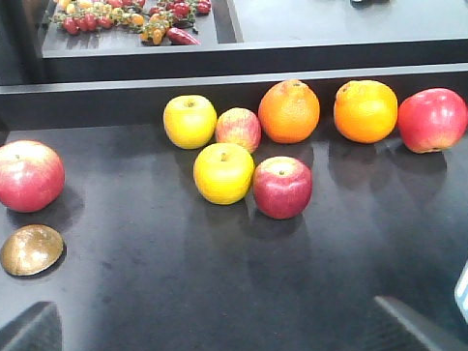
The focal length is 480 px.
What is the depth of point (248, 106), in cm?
77.7
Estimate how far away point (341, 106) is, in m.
0.706
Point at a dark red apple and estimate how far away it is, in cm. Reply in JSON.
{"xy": [281, 178], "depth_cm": 59.3}
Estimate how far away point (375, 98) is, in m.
0.687
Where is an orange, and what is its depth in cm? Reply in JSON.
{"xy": [288, 113], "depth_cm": 69.4}
